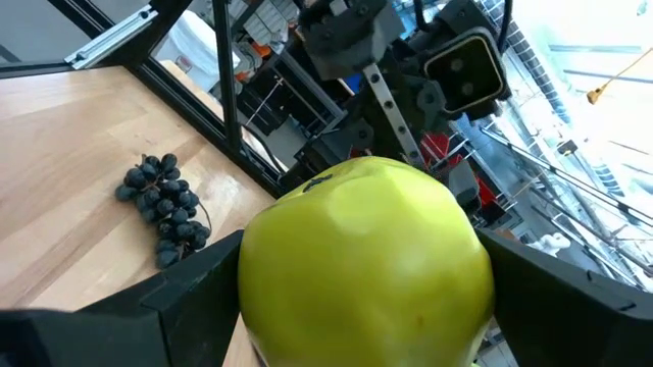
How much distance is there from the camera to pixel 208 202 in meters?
0.47

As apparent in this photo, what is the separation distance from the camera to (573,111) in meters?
4.00

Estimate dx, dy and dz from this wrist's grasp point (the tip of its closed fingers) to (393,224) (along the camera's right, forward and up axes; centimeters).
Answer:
(0.5, -3.1, 0.9)

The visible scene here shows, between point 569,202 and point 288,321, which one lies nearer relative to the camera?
point 288,321

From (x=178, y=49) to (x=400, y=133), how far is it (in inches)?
82.78

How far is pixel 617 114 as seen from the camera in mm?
3540

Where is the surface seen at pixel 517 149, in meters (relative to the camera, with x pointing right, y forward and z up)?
(2.705, 4.655, 0.504)

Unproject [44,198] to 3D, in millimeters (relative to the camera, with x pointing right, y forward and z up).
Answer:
(-247, 285, -12)

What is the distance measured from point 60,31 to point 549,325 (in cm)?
64.2

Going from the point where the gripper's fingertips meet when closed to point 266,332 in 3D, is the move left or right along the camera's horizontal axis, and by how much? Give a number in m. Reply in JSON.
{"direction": "left", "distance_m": 0.025}

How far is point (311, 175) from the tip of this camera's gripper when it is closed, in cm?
52.5

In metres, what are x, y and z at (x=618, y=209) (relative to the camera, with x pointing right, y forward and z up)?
(3.677, 4.116, -0.312)

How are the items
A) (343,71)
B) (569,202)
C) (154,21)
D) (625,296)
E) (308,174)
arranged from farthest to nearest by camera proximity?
(569,202)
(308,174)
(154,21)
(343,71)
(625,296)

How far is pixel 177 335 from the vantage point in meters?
0.06

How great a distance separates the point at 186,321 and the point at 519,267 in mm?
78

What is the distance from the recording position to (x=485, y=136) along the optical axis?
4748mm

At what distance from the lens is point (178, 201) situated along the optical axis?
0.36 m

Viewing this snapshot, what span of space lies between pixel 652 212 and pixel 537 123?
1638mm

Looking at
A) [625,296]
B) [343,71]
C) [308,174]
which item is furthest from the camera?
[308,174]

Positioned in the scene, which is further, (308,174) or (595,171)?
(595,171)

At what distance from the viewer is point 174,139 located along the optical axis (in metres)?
0.51

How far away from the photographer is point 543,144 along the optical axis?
4450mm

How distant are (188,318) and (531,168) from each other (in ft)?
18.30

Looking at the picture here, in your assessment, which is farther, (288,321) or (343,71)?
(343,71)

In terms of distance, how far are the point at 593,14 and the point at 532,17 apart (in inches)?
27.37

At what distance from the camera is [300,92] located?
3.69 m

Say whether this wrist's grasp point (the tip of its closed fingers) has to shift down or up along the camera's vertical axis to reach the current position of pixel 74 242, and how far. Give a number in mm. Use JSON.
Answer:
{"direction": "down", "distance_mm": 31}
